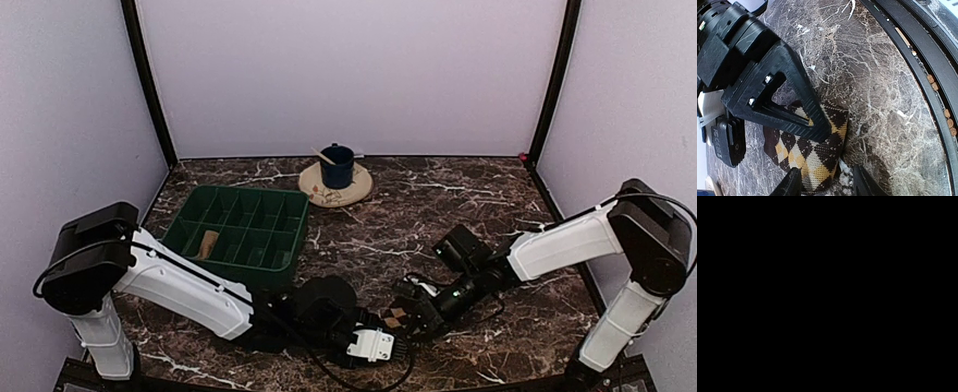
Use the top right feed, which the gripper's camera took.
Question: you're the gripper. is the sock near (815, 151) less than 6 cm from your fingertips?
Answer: Yes

